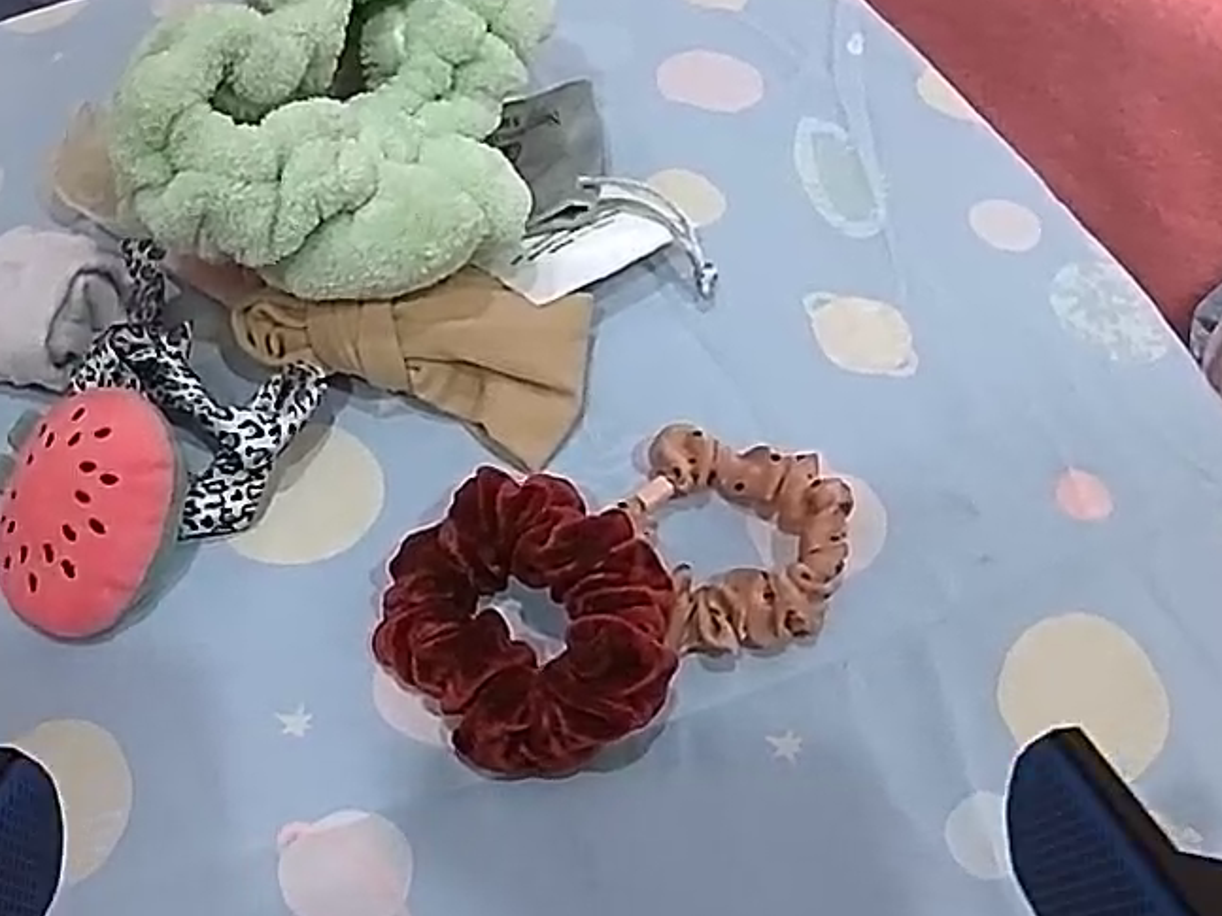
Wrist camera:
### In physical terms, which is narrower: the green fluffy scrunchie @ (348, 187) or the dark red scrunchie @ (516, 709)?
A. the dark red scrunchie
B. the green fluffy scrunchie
A

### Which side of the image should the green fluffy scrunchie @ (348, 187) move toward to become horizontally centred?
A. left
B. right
B

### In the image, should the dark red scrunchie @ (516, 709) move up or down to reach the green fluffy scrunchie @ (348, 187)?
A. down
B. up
B

